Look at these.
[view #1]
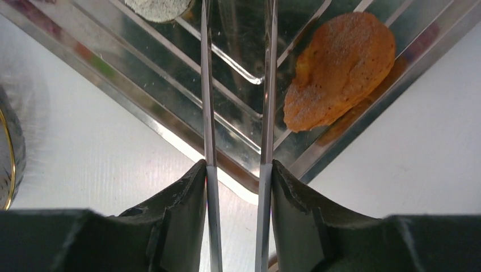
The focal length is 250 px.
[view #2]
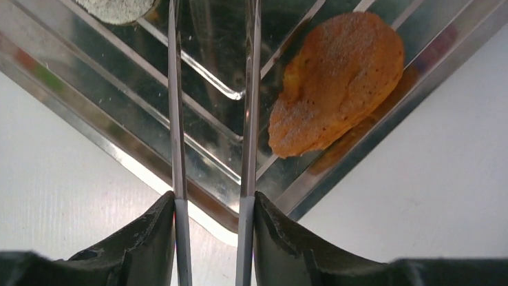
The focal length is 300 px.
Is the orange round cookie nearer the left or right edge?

Right

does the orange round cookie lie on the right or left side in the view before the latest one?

Right

